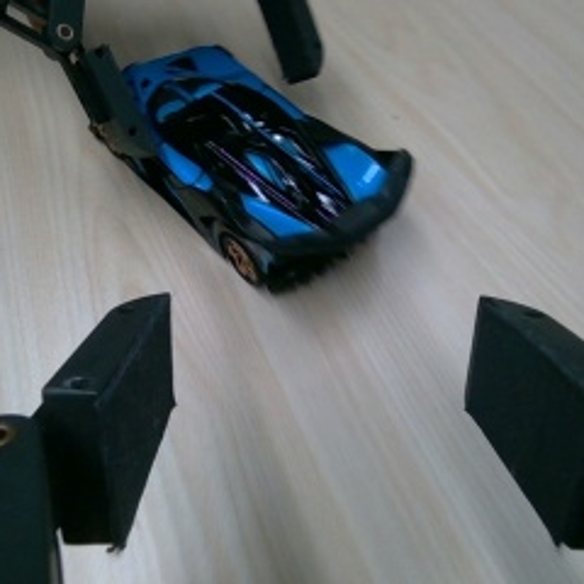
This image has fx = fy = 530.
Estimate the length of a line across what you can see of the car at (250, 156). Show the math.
Physical size ≈ 6.6 cm
Edges: (204, 238), (283, 98)
Size in the image = sqrt((283 - 204)^2 + (238 - 98)^2) = 161 px
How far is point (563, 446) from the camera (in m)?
0.08
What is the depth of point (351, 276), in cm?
20.1
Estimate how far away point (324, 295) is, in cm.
19.7
